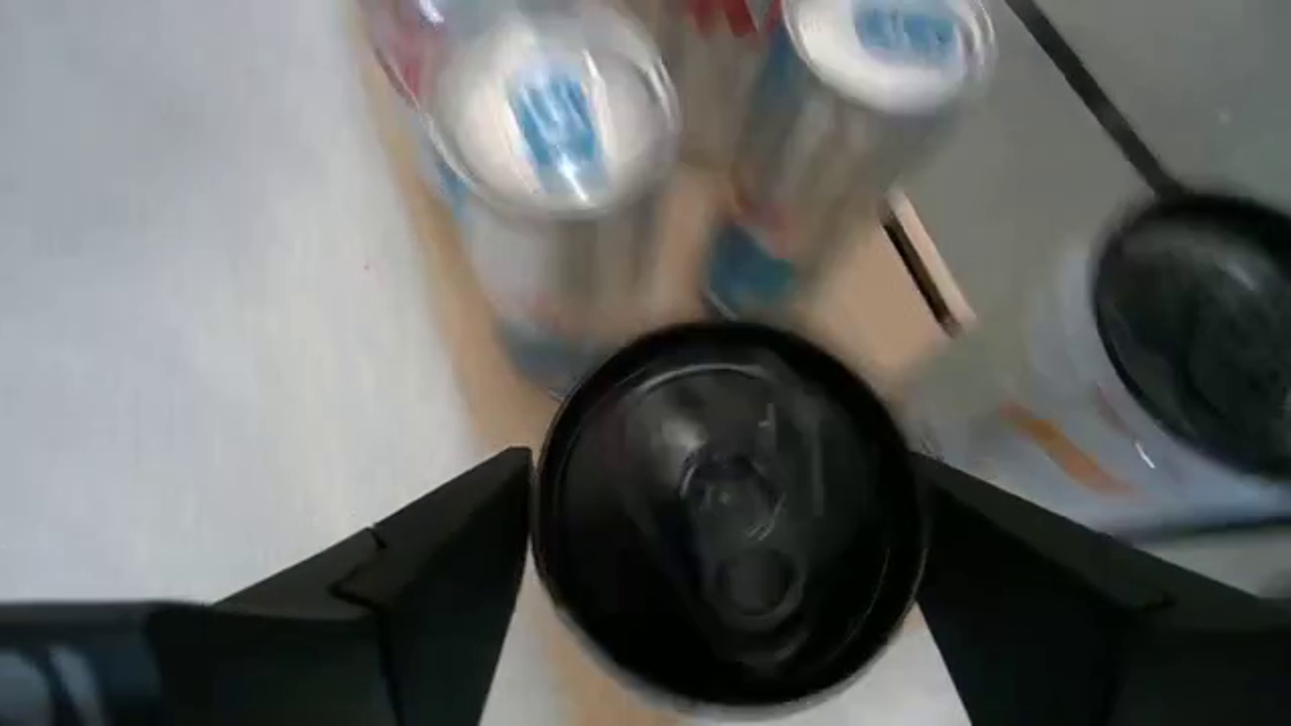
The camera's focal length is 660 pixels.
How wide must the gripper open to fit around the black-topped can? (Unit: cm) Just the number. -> 5.4
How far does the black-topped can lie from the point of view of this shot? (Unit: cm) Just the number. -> 9.1
